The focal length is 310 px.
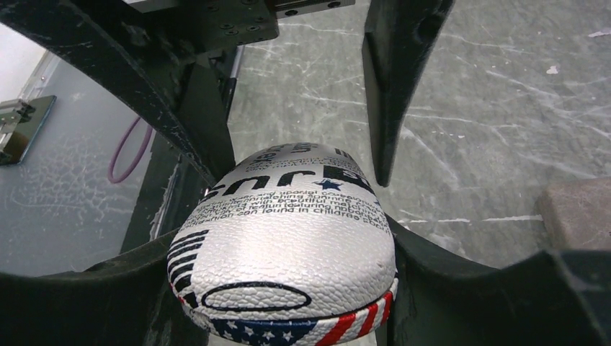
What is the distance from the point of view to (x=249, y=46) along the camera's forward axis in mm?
553

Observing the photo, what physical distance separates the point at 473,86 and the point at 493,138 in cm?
7.8

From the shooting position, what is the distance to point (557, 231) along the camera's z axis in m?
0.27

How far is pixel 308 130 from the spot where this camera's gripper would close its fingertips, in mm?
292

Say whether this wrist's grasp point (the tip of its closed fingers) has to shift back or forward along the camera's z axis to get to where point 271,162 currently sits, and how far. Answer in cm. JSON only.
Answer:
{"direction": "back", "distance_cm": 2.2}

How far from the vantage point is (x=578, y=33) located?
37.8cm

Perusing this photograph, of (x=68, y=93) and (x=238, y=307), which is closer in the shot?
(x=238, y=307)

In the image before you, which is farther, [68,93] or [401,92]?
[68,93]

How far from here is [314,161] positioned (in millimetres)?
121

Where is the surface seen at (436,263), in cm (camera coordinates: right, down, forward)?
(3.0, 2.2, 7.5)

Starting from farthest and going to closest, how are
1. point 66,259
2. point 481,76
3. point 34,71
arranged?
point 34,71, point 66,259, point 481,76

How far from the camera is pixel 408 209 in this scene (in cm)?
34.3

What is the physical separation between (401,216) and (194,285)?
0.986 feet

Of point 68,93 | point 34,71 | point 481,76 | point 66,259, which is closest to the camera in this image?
point 481,76

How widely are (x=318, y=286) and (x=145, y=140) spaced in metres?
0.53

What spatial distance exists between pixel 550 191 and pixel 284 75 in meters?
0.38

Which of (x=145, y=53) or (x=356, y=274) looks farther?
(x=145, y=53)

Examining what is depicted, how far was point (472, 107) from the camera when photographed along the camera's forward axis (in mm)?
375

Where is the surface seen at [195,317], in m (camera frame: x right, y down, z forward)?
(-0.026, 0.032, 0.069)

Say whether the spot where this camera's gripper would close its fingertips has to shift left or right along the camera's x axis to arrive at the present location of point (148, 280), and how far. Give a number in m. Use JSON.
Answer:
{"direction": "left", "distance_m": 0.031}

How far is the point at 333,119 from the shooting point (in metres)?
0.43

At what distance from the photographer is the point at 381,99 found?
116 millimetres

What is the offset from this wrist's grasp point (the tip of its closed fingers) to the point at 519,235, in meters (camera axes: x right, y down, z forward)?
(0.207, 0.043, 0.151)

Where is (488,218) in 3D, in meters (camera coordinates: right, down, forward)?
(0.180, 0.047, 0.315)

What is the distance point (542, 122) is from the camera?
0.34 m

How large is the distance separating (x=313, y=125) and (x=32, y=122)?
614 mm

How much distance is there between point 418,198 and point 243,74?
0.35 meters
